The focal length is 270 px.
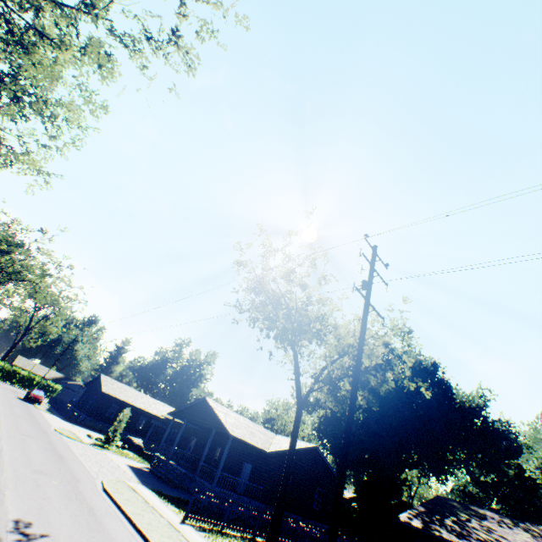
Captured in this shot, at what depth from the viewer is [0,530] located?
255 inches

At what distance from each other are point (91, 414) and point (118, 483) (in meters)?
30.5

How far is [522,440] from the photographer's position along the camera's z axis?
178 feet

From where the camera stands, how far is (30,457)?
12922 millimetres

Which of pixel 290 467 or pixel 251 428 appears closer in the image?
pixel 290 467

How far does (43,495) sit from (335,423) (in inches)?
1336

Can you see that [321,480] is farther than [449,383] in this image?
No

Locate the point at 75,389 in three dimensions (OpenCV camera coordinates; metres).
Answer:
(-50.96, 30.84, 70.75)

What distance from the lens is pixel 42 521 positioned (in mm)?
7707

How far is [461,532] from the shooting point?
45.3ft

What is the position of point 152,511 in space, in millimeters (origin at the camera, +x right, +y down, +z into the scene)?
(-5333, 10877, 12234)

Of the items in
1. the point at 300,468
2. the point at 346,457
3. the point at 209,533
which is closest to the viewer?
the point at 346,457

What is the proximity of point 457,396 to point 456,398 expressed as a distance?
286mm

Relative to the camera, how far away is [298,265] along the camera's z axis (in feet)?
66.2

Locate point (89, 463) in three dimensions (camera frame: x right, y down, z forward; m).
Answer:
(-11.09, 11.76, 16.55)

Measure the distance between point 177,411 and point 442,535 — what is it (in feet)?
75.6

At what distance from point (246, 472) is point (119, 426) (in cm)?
1343

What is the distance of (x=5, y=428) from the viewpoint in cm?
1656

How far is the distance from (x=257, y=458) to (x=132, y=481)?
37.0 feet

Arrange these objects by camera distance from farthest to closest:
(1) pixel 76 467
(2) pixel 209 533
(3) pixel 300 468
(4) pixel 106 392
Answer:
(4) pixel 106 392
(3) pixel 300 468
(1) pixel 76 467
(2) pixel 209 533

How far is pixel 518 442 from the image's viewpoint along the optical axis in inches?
2133

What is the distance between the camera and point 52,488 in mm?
10398

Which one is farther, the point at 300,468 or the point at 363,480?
the point at 363,480
